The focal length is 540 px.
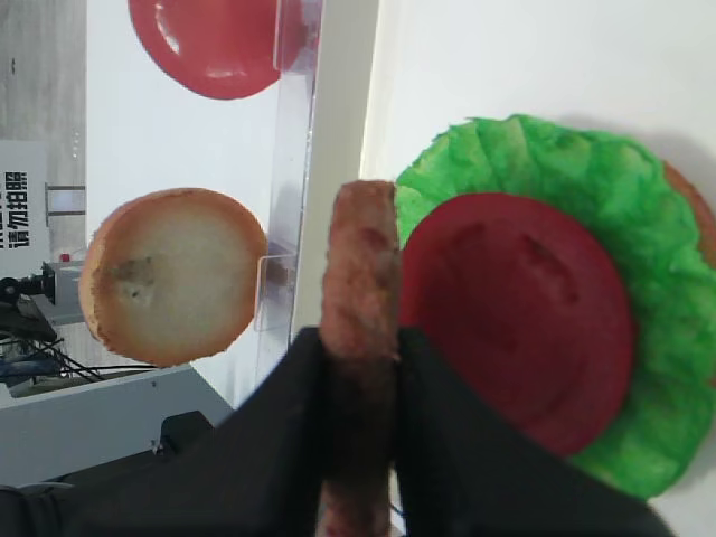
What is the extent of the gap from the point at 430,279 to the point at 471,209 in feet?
0.092

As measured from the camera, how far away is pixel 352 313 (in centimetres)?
10.1

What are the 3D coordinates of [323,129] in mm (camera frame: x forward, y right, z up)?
(240, -16, 54)

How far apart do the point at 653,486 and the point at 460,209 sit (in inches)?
3.48

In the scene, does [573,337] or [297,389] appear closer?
[297,389]

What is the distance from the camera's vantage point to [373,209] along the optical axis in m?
0.112

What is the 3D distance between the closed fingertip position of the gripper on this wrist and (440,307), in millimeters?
60

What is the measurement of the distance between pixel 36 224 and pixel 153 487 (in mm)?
2165

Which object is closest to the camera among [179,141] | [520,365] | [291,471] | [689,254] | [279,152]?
[291,471]

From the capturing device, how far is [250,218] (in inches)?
11.64

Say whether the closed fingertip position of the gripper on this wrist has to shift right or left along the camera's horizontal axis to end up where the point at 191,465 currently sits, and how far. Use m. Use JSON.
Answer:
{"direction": "left", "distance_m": 0.020}

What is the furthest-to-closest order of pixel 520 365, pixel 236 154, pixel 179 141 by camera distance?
pixel 179 141 > pixel 236 154 > pixel 520 365

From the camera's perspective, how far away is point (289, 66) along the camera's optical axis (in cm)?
24.6

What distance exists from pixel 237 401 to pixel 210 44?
22.9 cm

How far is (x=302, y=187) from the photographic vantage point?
24.9 centimetres

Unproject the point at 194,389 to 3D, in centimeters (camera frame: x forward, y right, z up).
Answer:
(90.4, -27.5, -22.8)

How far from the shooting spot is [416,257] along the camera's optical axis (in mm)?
184

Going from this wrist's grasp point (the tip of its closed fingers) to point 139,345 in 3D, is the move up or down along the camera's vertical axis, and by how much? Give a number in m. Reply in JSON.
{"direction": "down", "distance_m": 0.021}

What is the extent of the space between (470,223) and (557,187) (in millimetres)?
27

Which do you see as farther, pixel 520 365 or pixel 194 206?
pixel 194 206

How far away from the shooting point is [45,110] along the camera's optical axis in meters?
3.143

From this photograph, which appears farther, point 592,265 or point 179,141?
point 179,141

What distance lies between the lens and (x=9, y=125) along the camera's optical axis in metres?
3.779

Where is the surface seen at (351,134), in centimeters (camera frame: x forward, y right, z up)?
(24.7, -0.4, 5.3)

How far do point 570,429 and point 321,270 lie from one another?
0.460 feet

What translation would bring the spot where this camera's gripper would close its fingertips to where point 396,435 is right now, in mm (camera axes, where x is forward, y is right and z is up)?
(-18, 7, -10)

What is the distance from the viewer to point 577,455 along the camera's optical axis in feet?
0.487
